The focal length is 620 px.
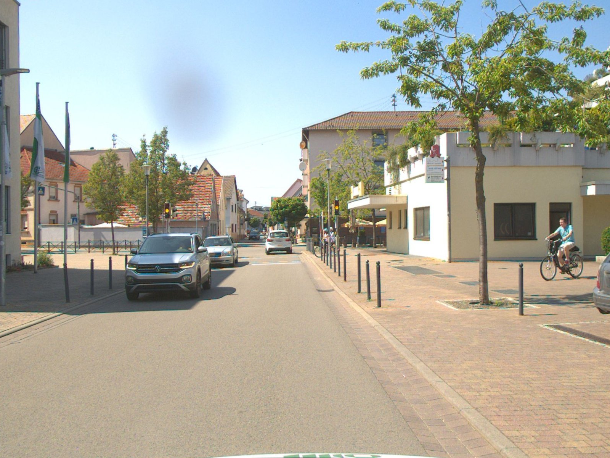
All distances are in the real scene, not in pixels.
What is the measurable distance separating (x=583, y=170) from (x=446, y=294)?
54.1ft

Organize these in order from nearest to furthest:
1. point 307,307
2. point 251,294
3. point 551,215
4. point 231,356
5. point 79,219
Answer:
1. point 231,356
2. point 307,307
3. point 251,294
4. point 551,215
5. point 79,219

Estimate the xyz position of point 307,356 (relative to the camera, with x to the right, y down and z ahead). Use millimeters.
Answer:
(34, 1550, 7858)

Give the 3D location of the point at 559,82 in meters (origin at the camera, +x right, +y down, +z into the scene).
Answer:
(4.83, -2.66, 11.74)

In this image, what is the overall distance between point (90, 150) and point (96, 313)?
68802 millimetres

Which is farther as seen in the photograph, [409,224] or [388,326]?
[409,224]

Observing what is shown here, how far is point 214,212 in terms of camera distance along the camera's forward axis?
6889cm

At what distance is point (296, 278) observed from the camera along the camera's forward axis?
21.9 metres

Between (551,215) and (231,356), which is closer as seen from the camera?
(231,356)

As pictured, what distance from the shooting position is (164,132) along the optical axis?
128ft

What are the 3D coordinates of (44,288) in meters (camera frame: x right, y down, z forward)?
(-7.69, 1.68, 18.13)

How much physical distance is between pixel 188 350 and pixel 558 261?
41.6 ft

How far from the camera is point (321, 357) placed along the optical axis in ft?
25.5

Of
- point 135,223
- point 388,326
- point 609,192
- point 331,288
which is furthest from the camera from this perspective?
point 135,223

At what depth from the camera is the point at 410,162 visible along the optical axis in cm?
3145

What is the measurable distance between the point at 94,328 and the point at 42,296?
636 cm

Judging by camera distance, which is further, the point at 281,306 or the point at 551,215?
the point at 551,215

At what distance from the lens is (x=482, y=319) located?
422 inches

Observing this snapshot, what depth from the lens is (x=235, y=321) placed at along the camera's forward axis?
1091 centimetres

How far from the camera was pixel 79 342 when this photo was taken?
355 inches

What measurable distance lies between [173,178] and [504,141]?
66.6 feet

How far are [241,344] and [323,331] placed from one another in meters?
1.79

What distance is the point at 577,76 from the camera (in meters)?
11.7
